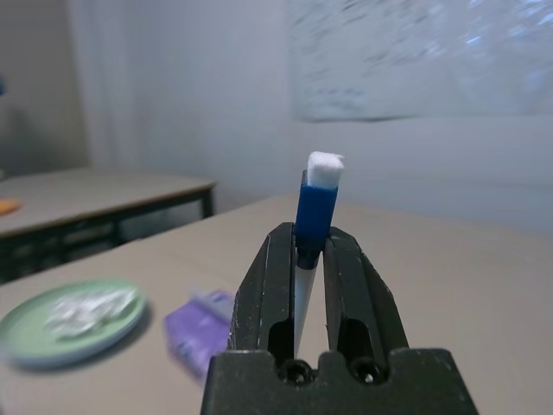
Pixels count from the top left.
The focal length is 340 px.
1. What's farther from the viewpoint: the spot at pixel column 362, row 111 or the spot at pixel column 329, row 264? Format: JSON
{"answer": "spot at pixel column 362, row 111"}
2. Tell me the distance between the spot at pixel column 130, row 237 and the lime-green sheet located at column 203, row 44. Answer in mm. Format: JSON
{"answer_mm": null}
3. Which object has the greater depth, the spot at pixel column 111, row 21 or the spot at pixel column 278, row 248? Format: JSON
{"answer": "spot at pixel column 111, row 21"}
